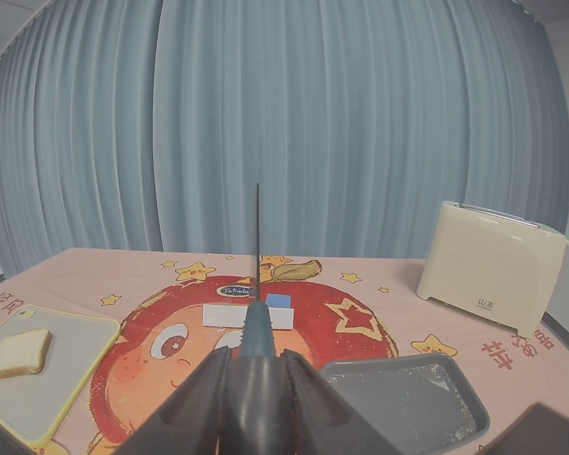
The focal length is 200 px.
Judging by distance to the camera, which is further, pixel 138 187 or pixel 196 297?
pixel 138 187

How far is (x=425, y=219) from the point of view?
96.4 centimetres

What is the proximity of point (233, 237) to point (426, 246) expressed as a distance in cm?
103.2

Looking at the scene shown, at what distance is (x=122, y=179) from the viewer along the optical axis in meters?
0.876

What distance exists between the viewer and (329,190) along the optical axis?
2.985 ft

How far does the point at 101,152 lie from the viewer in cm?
84.6

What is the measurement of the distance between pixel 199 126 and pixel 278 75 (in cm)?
41.8

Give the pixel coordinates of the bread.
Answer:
(18, 355)

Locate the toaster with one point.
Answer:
(494,264)

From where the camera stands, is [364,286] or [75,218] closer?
[364,286]

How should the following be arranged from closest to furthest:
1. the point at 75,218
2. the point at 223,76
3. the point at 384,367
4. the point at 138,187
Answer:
the point at 384,367 → the point at 223,76 → the point at 138,187 → the point at 75,218

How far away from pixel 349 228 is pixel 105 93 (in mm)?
1492

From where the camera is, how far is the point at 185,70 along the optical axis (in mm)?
775

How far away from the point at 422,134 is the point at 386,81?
0.294 metres

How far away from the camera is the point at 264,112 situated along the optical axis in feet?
2.752

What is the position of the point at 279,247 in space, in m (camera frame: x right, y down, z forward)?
(-0.026, 0.097, 0.987)

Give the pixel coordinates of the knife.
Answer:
(258,259)

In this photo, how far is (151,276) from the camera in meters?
0.338

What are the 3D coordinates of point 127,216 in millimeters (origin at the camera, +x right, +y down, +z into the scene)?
(-857, -76, 930)

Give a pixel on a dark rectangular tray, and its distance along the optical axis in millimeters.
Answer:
(404, 405), 128 millimeters

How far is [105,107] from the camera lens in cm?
77.5
